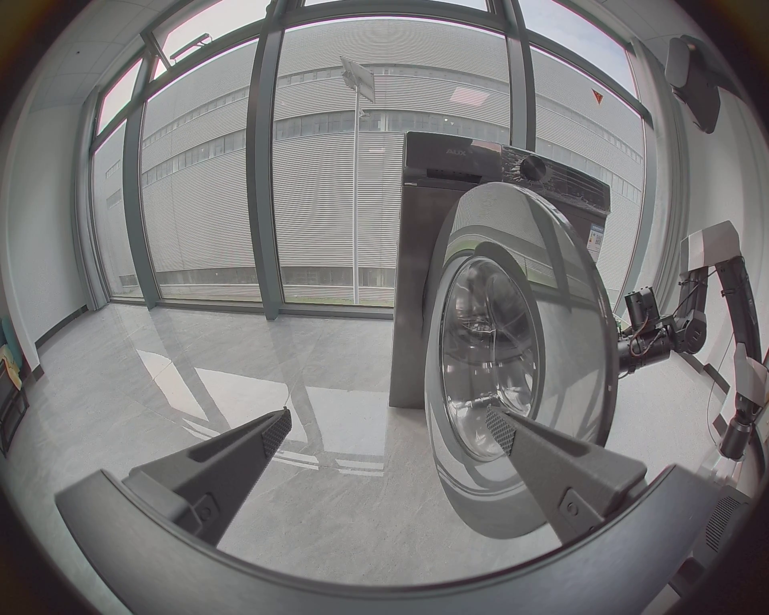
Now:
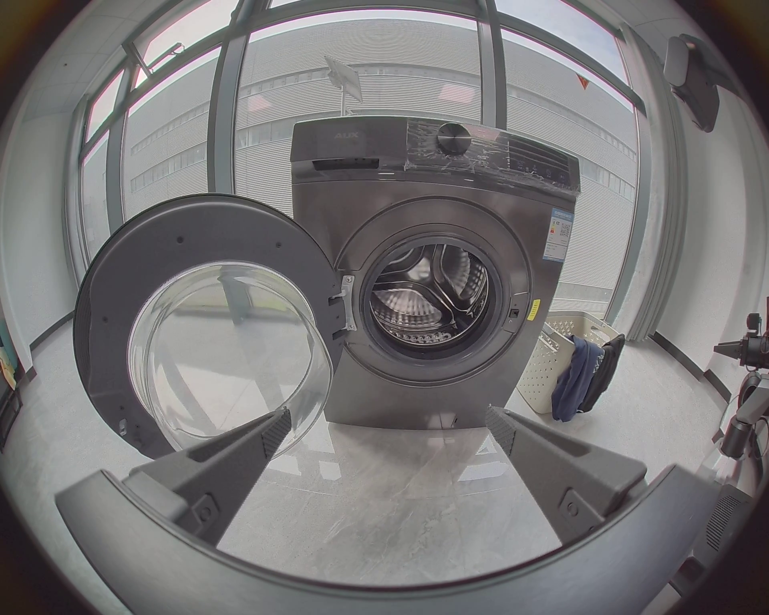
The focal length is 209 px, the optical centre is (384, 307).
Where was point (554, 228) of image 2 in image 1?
[591, 238]
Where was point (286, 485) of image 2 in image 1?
[360, 472]
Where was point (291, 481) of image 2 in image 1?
[365, 467]
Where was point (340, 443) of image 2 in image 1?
[403, 427]
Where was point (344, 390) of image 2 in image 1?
[416, 375]
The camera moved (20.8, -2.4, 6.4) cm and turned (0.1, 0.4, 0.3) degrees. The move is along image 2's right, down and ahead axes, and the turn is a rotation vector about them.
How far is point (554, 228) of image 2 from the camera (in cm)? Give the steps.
In image 1: (591, 238)
Lens distortion: too large to triangulate
Depth: about 34.0 cm
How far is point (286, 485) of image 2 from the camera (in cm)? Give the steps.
In image 1: (360, 472)
Lens distortion: too large to triangulate
Depth: about 44.4 cm
